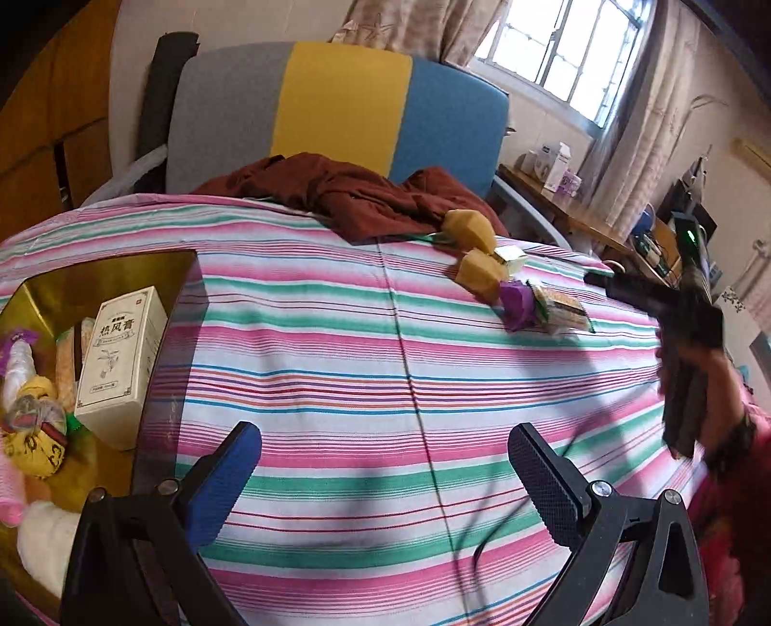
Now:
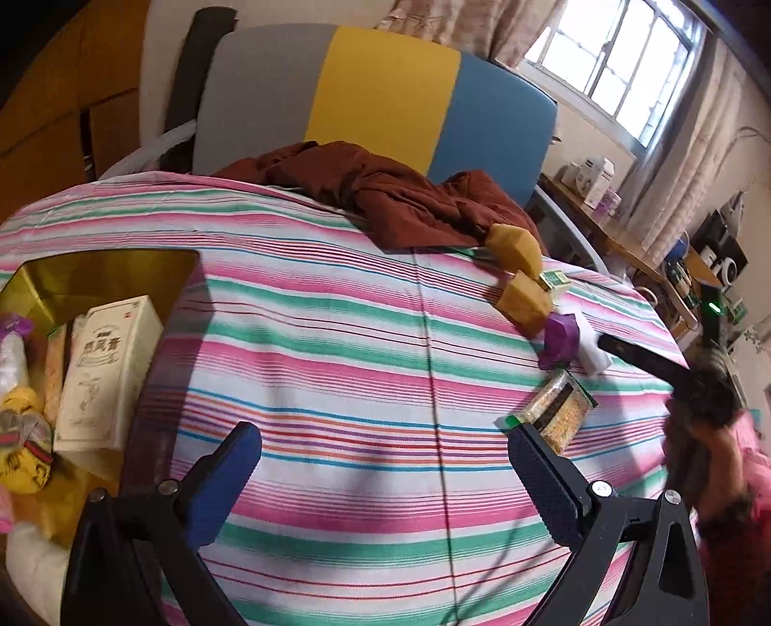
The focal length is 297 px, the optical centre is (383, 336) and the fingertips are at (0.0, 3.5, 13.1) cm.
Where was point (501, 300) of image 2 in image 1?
[459, 275]
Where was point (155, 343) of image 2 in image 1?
[162, 329]
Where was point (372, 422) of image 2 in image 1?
[352, 376]
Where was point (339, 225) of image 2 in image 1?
[309, 226]
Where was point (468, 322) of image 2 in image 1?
[431, 295]
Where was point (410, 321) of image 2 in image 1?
[379, 297]
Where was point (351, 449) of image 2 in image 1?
[335, 398]
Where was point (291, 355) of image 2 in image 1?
[278, 329]
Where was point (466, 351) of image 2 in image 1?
[431, 318]
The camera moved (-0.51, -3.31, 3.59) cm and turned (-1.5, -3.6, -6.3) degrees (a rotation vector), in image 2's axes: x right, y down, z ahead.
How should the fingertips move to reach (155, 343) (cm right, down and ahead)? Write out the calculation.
Same point in image 1: (162, 329)
Lens distortion: too large to triangulate
Depth by eye: about 13.8 cm
Right of the camera: about -13.5 cm
Down from the camera: about 0.4 cm
Offset = (right, down, depth) - fingertips = (-13.5, 0.4, 13.8) - (0.0, 3.5, 13.1) = (-13.5, -3.1, 0.7) cm
Would closing now pinch that exact spot? no
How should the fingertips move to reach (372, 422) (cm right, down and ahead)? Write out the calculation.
Same point in image 1: (352, 376)
Lens distortion: small
With the camera's turn undone = (352, 376) rotated by (1.5, 3.6, 6.3) degrees = (367, 365)
Parallax in y = 365 - 422 = -57 px
Pixels from centre = 365 - 336 = 29 px
Depth = (focal length * move down - pixels from centre * move ahead) / parallax = (297 * (-3.31) - 29 * 3.59) / (-57) = (-983.07 - 104.11) / (-57) = -1087.18 / (-57) = 19.1 cm
Right of the camera: about -0.7 cm
Down from the camera: about 5.7 cm
Offset = (right, down, depth) - fingertips = (-0.7, 5.7, 19.1) - (0.0, 3.5, 13.1) = (-0.7, 2.2, 6.0) cm
Would closing now pinch that exact spot? no
